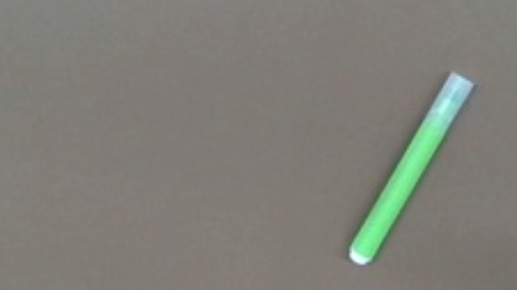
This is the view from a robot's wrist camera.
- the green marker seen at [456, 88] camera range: 0.54 m
